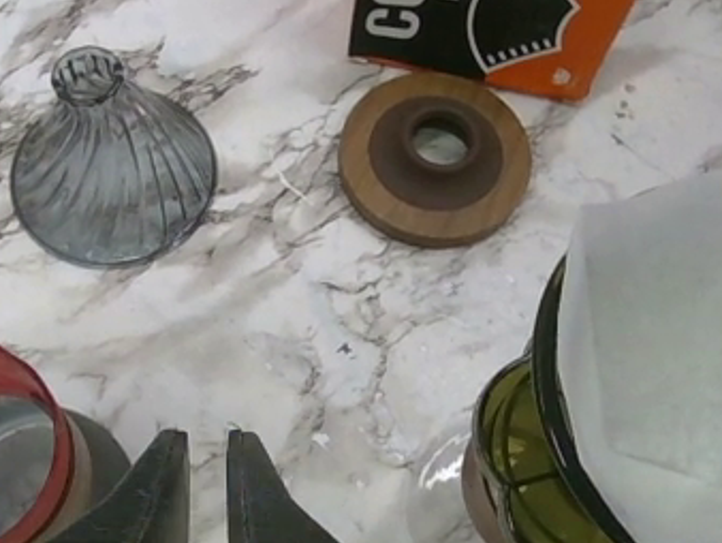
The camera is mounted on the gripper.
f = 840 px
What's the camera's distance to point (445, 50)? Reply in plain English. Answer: Roughly 469 mm from the viewpoint.
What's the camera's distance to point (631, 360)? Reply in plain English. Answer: Roughly 170 mm from the viewpoint.
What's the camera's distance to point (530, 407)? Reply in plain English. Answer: Roughly 257 mm from the viewpoint.
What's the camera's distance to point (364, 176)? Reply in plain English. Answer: Roughly 441 mm from the viewpoint.
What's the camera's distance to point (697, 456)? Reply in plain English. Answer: Roughly 165 mm from the viewpoint.
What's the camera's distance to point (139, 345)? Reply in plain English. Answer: Roughly 401 mm from the viewpoint.
